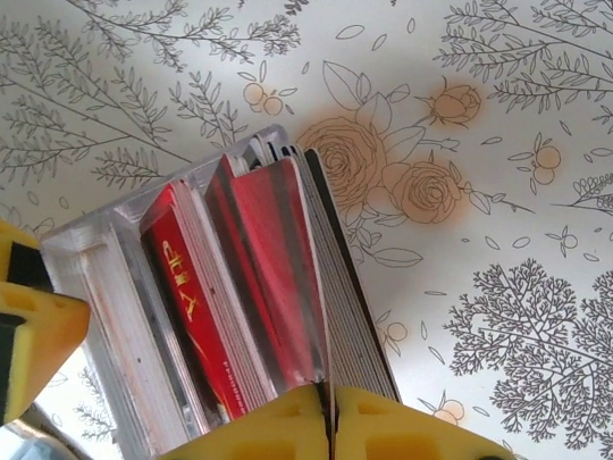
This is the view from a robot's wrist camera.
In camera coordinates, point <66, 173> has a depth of 211 millimeters.
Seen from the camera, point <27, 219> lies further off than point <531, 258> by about 29 millimeters.
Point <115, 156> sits 208 millimeters from the camera.
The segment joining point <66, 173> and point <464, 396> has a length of 207 millimeters.
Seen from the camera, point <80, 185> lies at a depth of 210 millimeters.
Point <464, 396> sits 187 millimeters from the camera.
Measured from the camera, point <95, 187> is 209 millimeters away.
